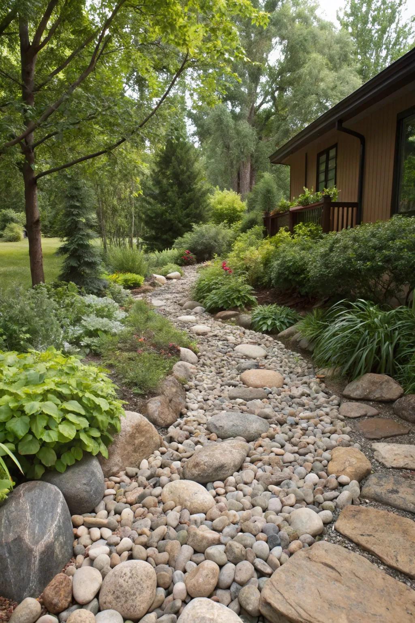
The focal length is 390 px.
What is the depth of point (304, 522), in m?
2.19
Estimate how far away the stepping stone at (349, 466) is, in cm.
269.9
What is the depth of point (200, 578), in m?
1.85
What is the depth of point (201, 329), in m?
6.31
